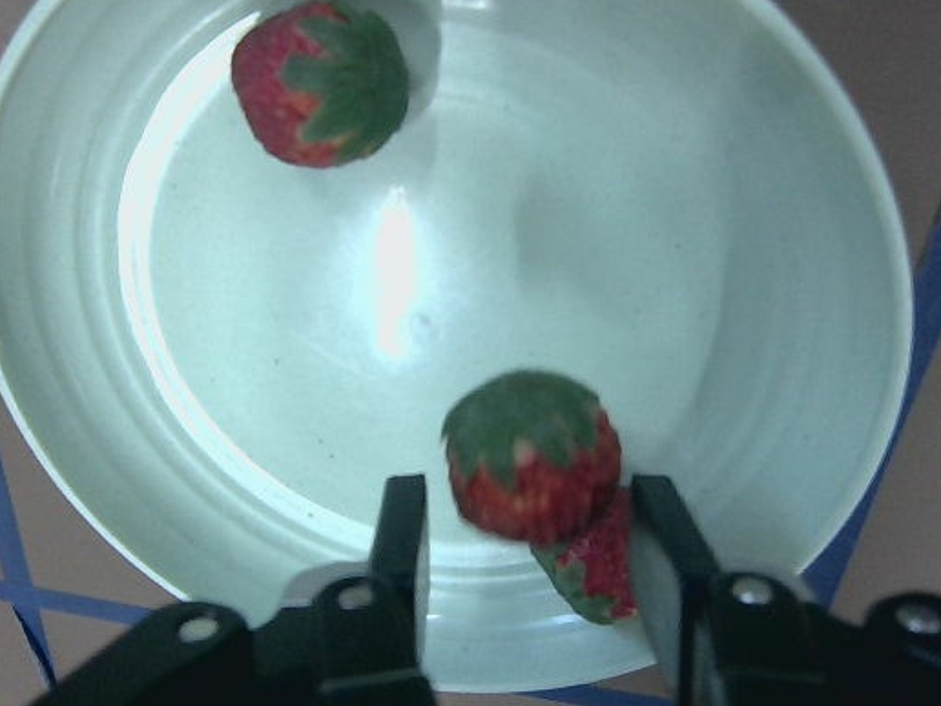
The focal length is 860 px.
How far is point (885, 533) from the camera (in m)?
0.216
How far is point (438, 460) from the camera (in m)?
0.217
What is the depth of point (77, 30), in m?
0.166
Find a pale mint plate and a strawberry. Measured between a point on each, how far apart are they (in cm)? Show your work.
Pale mint plate: at (628, 194), depth ≈ 17.7 cm
Strawberry: at (320, 72), depth ≈ 15.0 cm
Difference in the image plane ≈ 6.1 cm
Depth difference = 17.7 − 15.0 = 2.7 cm
Distance = √(difference in the image plane² + depth difference²) = √(6.1² + 2.7²) = 6.7 cm
